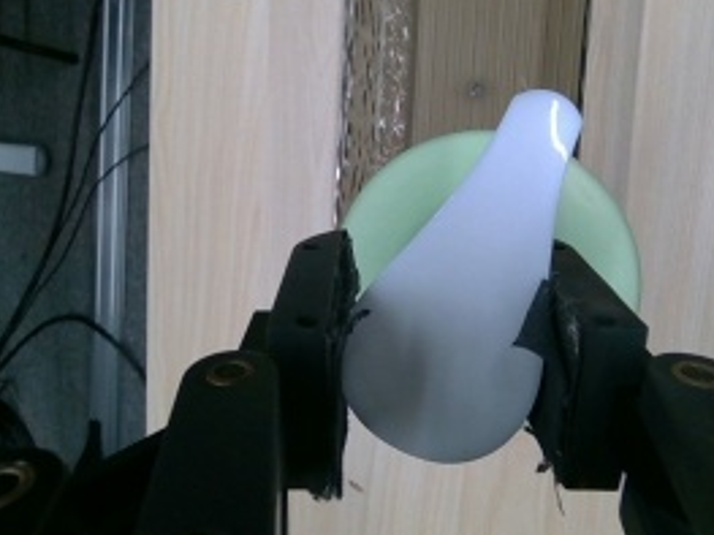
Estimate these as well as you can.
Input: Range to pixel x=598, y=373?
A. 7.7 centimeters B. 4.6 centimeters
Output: A
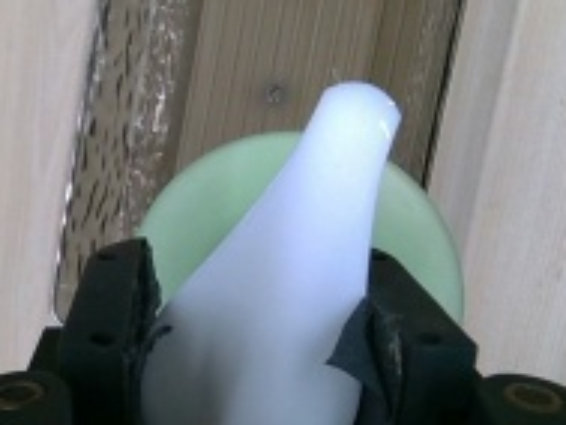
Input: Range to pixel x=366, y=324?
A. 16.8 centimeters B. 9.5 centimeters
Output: B
